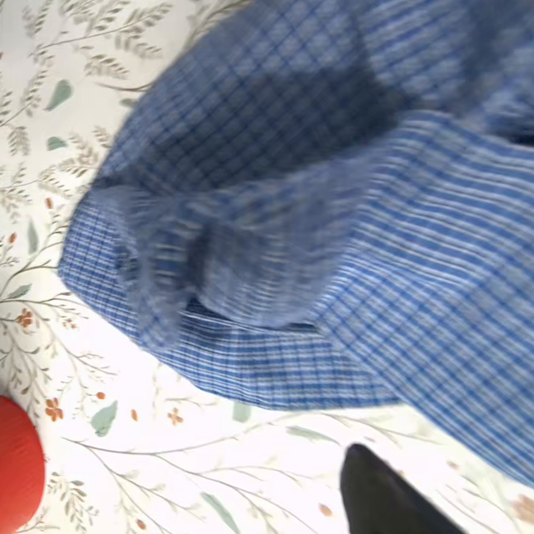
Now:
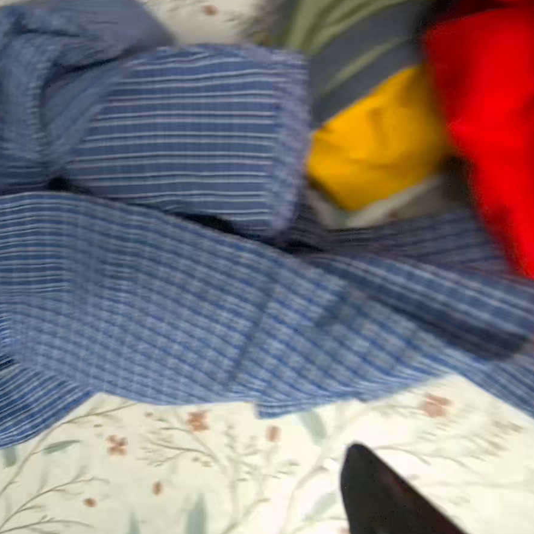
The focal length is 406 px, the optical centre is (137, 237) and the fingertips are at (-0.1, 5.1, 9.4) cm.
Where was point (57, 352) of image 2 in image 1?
[393, 352]
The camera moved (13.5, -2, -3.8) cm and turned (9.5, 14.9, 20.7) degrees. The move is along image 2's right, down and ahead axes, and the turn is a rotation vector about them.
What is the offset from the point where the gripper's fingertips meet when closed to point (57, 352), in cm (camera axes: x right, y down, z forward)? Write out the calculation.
In image 1: (393, 352)
Lens distortion: small
Corrected for the turn = (393, 352) rotated by (-9.5, -14.9, -20.7) degrees = (304, 334)
Shift in x = 304 - 57 = 247 px
Pixels from centre = 304 - 137 = 167 px
Depth = (focal length * move right - pixels from centre * move ahead) / shift = (406 * 13.5 - 167 * (-3.8)) / 247 = (5481 - (-634.6)) / 247 = 6115.6 / 247 = 24.8 cm
Right of the camera ~ -4.9 cm
Down from the camera ~ 6.6 cm
From the fingertips = (right, down, depth) - fingertips = (-4.9, 6.6, 24.8) - (-0.1, 5.1, 9.4) = (-4.8, 1.5, 15.4) cm
Between the fingers? no
